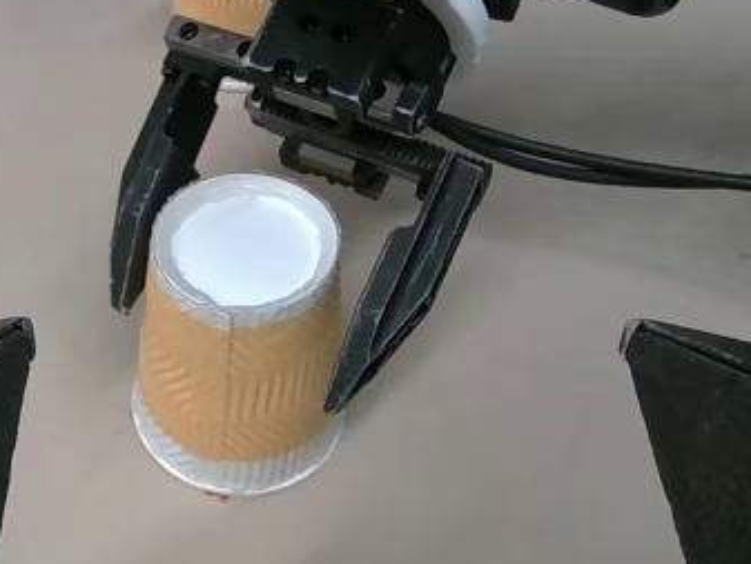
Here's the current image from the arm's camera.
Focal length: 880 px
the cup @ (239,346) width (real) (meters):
0.056
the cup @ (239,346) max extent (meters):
0.099
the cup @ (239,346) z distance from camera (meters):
0.235
